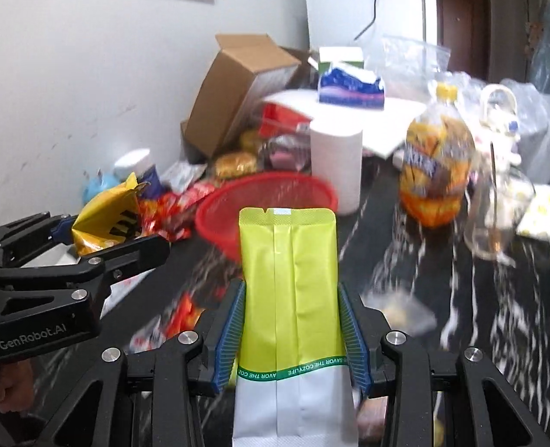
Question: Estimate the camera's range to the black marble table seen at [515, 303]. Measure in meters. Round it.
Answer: about 0.22 meters

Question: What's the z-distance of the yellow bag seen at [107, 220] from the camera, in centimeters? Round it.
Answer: about 17 centimeters

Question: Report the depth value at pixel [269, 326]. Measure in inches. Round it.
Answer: about 4 inches

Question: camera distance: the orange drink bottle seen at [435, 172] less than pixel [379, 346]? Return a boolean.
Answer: false

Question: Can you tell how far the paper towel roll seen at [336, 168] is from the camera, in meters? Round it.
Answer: about 0.35 meters

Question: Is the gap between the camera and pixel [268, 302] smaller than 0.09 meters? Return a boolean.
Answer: false

